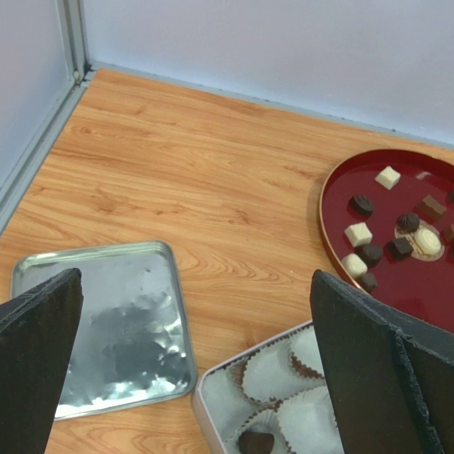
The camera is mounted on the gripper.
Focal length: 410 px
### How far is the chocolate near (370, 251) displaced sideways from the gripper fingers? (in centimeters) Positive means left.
-22.1

